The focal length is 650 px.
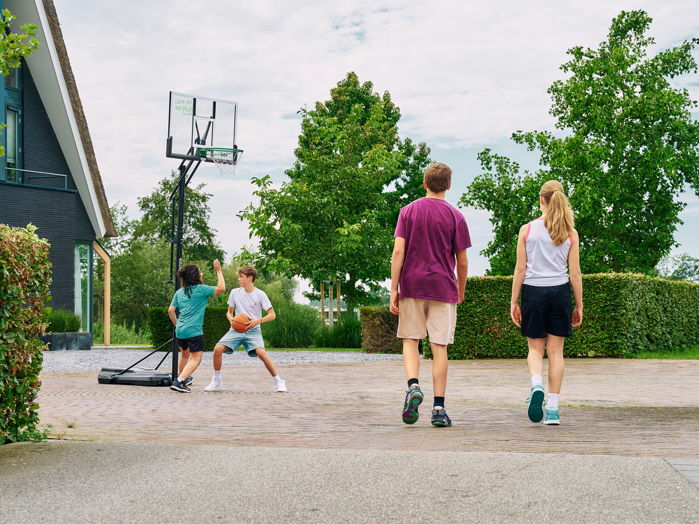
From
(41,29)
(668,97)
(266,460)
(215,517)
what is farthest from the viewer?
(668,97)

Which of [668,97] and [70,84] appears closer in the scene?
[70,84]

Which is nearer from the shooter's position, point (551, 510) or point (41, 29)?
point (551, 510)

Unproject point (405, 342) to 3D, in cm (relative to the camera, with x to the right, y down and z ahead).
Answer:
(46, 66, 533)

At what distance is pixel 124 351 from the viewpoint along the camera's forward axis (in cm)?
1937

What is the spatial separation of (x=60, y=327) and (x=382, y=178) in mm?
12656

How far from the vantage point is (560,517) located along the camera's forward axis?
290cm

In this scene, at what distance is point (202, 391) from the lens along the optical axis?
341 inches

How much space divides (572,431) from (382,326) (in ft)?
41.2

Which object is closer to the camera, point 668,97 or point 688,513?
point 688,513

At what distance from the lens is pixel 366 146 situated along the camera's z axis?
2663 cm

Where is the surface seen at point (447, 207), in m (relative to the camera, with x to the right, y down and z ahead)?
(0.80, -0.45, 5.35)

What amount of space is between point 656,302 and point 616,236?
14840 mm

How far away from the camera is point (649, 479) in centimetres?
347

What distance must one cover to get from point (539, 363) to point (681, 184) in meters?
27.3

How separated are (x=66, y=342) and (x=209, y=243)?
4458 cm

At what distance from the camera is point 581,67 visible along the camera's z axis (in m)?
30.8

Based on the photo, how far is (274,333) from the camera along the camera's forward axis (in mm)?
20499

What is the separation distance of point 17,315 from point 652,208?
2951 cm

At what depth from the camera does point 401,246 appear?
5.31m

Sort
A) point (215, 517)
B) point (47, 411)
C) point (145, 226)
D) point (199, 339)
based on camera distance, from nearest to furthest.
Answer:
point (215, 517) < point (47, 411) < point (199, 339) < point (145, 226)

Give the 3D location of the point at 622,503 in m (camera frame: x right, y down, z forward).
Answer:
(1.28, 1.14, 3.08)

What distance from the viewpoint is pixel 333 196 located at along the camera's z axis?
77.8ft
